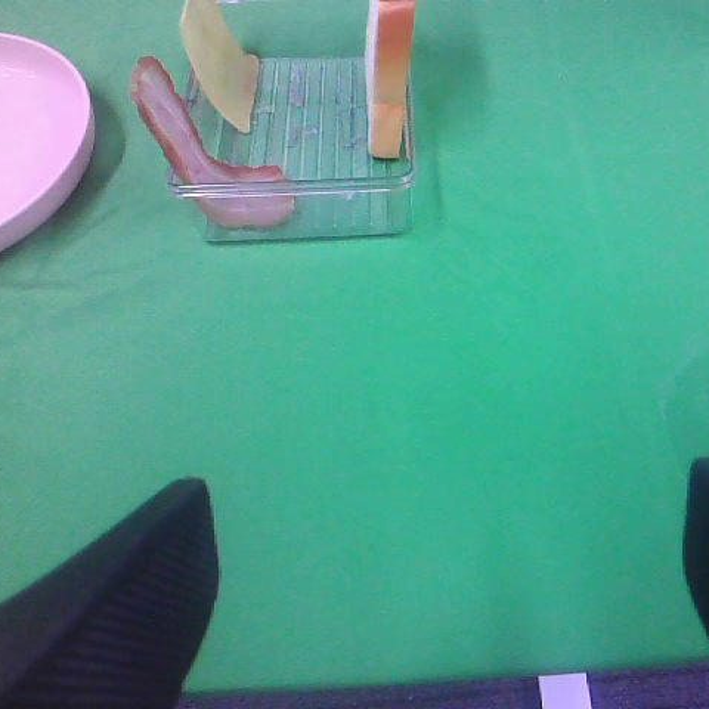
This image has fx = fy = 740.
How far would my fingertips travel in a straight line to get to the bacon strip at pixel (x=164, y=111)? I need it in centimeters. Roughly is fine. Answer in JSON.
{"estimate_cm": 34}
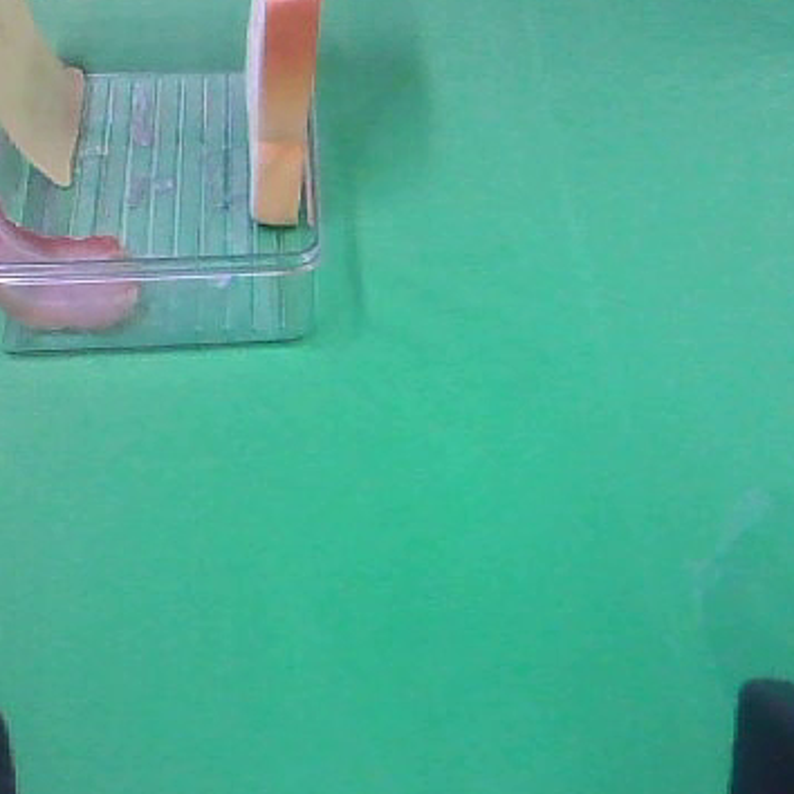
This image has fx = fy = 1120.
How far would my fingertips travel in a straight line to get to the bread slice at pixel (x=274, y=106)? I need it in centimeters. Roughly is fine. Answer in JSON.
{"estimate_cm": 35}
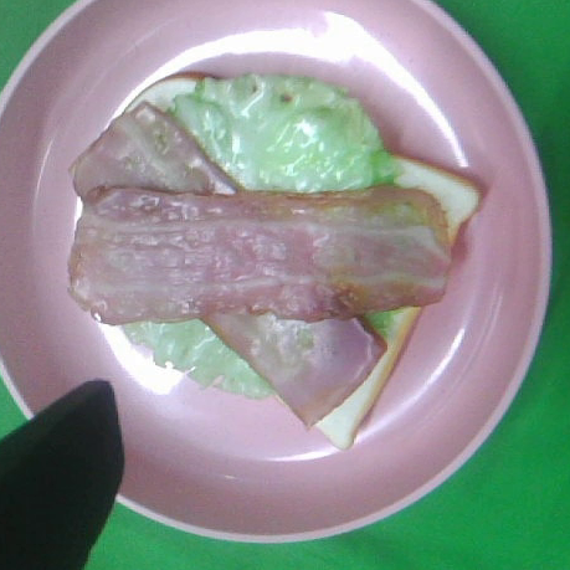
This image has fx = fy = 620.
How far would my fingertips travel in a straight line to get to the bread slice at pixel (x=456, y=194)? I need it in centimeters. Roughly is fine. Answer in JSON.
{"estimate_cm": 12}
